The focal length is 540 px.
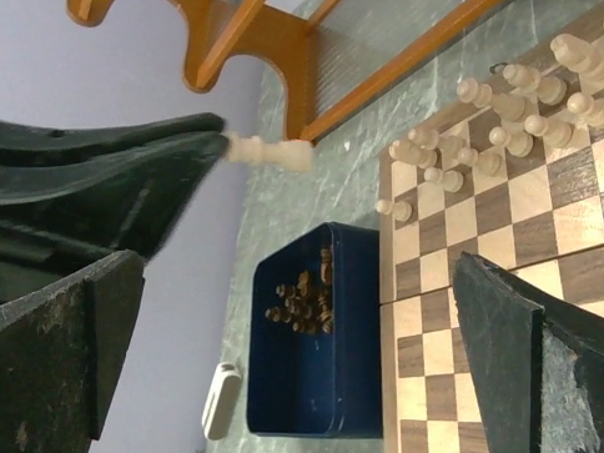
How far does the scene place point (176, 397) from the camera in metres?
0.850

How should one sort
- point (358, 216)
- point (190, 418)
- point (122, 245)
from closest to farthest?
point (122, 245) → point (358, 216) → point (190, 418)

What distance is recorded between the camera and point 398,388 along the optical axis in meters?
0.415

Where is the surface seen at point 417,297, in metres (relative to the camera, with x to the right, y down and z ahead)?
(0.088, 0.054, 0.412)

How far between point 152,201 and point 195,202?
0.612m

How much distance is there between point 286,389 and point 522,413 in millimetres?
522

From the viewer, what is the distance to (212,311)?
87.6cm

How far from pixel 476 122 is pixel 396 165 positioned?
9.6cm

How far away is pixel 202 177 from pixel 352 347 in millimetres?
227

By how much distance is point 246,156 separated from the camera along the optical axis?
28.0 cm

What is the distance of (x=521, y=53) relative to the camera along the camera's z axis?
393 millimetres

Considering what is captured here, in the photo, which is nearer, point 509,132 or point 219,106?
point 509,132

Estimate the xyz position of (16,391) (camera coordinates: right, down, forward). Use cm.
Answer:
(-4.8, 2.7, 9.3)

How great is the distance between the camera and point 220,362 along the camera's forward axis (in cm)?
86.3

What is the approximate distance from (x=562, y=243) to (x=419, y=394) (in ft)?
0.509

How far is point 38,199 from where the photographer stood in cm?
24.3

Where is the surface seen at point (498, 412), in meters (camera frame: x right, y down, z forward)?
(0.042, 0.039, 0.115)

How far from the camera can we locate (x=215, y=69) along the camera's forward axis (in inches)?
23.28

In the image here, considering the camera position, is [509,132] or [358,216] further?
[358,216]

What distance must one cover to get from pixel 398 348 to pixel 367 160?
0.708 ft

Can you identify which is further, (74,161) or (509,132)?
(509,132)

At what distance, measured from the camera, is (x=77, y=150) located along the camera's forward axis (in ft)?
0.855

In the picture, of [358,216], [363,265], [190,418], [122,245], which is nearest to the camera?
[122,245]
